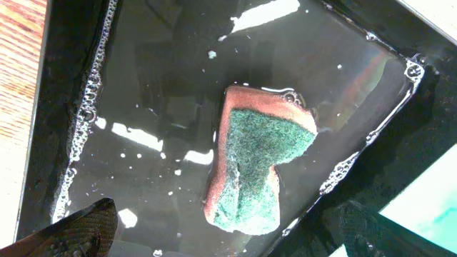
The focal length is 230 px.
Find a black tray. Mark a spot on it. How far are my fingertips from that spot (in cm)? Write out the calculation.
Where the fingertips would meet: pixel (227, 211), depth ≈ 9.5 cm
Black tray: pixel (310, 53), depth ≈ 12.4 cm
Ahead = object depth - fingertip depth = 12.4 - 9.5 = 2.9 cm
Right of the fingertips ≈ 4.4 cm
Down from the fingertips ≈ -7.4 cm
Total distance = sqrt(ahead^2 + right^2 + down^2) = sqrt(2.9^2 + 4.4^2 + (-7.4)^2) = 9.1 cm
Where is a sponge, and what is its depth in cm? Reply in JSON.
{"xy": [267, 128], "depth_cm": 11.9}
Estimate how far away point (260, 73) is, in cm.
12.7
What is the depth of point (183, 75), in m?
0.12
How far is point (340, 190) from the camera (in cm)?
16.4
